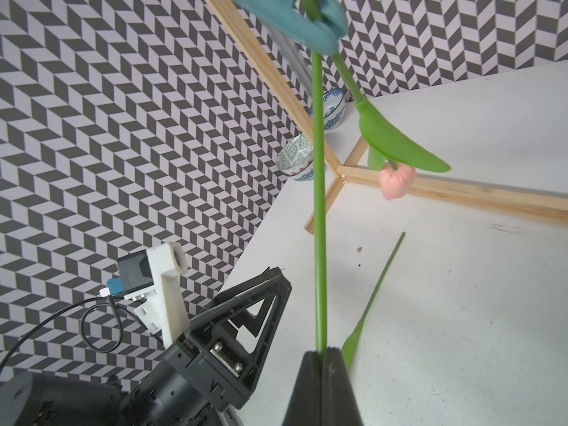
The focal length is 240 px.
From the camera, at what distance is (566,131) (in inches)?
10.92

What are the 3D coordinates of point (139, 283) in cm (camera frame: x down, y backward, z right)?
(5.9, -21.8, -12.5)

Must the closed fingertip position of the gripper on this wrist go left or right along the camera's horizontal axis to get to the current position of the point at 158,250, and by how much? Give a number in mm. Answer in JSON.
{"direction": "left", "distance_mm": 127}

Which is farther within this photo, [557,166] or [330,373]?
[557,166]

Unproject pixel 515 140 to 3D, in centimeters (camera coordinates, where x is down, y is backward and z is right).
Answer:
(-9.7, -31.4, 33.0)

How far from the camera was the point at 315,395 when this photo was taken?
0.217 ft

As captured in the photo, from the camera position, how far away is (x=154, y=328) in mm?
228

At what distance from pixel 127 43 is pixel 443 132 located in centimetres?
60.4

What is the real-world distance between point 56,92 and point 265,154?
1.380ft

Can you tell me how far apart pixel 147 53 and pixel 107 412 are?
55.8 cm

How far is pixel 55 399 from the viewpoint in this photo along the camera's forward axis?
0.18 metres

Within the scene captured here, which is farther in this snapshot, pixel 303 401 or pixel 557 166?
pixel 557 166

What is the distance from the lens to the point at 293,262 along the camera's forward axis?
0.47m

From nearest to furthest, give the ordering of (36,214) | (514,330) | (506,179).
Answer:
(514,330)
(506,179)
(36,214)

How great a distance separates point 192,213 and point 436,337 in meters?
0.55

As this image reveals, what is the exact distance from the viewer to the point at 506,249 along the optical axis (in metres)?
0.26

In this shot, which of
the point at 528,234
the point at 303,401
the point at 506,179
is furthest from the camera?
the point at 506,179

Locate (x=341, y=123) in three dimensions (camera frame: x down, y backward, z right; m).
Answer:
(-0.219, -0.624, 0.156)

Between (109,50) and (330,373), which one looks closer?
(330,373)

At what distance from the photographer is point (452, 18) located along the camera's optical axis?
1.274ft

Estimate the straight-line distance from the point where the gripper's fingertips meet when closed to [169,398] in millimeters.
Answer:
176

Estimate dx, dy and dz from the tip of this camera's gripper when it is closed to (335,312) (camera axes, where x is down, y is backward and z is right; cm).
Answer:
(8.9, -26.6, 6.7)

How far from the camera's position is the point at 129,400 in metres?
0.21

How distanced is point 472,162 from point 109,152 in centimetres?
64.7

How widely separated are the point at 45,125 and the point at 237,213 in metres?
0.39

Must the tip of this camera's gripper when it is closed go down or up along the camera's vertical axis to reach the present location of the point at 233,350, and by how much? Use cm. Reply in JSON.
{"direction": "down", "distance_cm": 4.7}

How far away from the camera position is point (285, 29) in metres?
0.09
